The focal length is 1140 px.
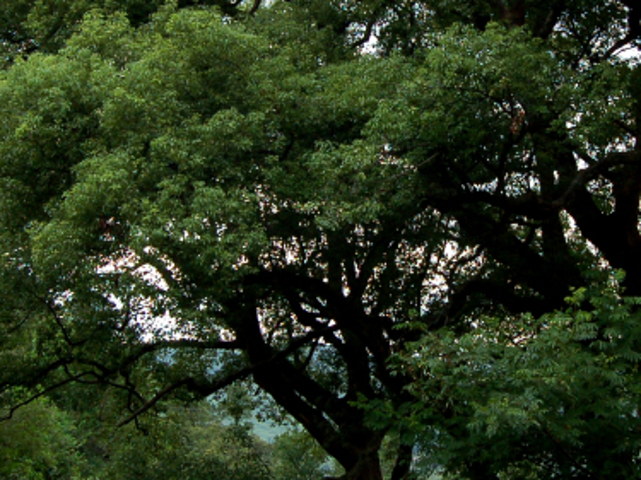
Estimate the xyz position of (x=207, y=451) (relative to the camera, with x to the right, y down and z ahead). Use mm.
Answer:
(-1811, 3455, 19428)

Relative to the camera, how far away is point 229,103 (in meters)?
12.3

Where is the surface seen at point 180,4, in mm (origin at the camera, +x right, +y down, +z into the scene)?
(-1854, -3148, 15222)

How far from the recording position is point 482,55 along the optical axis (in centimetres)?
1159

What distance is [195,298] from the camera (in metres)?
11.9

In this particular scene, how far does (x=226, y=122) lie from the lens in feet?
38.5

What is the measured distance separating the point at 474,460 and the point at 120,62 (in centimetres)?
574

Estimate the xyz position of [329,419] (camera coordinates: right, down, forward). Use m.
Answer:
(0.18, 3.00, 19.62)

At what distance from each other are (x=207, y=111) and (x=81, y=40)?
164 cm

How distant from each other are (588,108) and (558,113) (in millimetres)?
343

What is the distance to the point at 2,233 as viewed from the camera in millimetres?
12823

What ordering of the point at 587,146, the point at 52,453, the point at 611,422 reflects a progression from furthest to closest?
the point at 52,453
the point at 587,146
the point at 611,422

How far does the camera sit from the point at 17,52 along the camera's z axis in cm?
1456

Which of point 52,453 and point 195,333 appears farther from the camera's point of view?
point 52,453

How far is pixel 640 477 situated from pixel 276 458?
44.3 ft

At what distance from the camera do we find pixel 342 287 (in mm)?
15107

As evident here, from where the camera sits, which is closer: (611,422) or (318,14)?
(611,422)

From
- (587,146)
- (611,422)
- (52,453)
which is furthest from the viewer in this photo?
(52,453)

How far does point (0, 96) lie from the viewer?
12.2 meters

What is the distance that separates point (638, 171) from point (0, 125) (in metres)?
7.47

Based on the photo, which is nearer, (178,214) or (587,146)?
(178,214)

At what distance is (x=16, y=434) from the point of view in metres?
21.0

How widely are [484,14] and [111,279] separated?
19.2 feet
